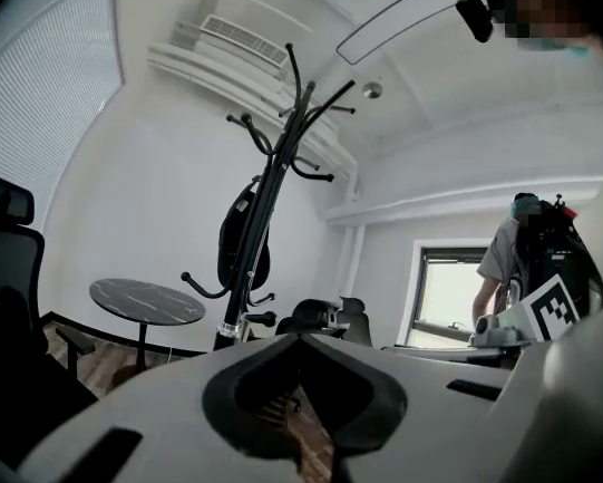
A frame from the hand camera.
Estimate how far from the lens pixel x=214, y=312 is. (Unit: m) Number only.
Answer: 1.47
Distance from pixel x=240, y=353 to pixel x=282, y=156? (Unit: m) Number only.
Answer: 0.38
Judging from the image, how far is pixel x=366, y=184 from pixel x=336, y=249? (Unit: m) Number only.
Answer: 1.04
Depth ordering question: pixel x=389, y=239 in front of pixel x=240, y=353 relative to the camera? Return a boolean.
Answer: False
Is pixel x=282, y=156 set back farther from the camera than pixel x=366, y=184? Return a boolean.
Answer: False
Depth to pixel x=288, y=247, please. (Unit: m) Number only.
Answer: 2.03
If you stretched a string from pixel x=214, y=312 straight to pixel x=389, y=239, how long would it be? (Unit: m) Number only.
Answer: 2.11
is pixel x=336, y=249 closer than 5 meters to the camera
Return a boolean.
Answer: True
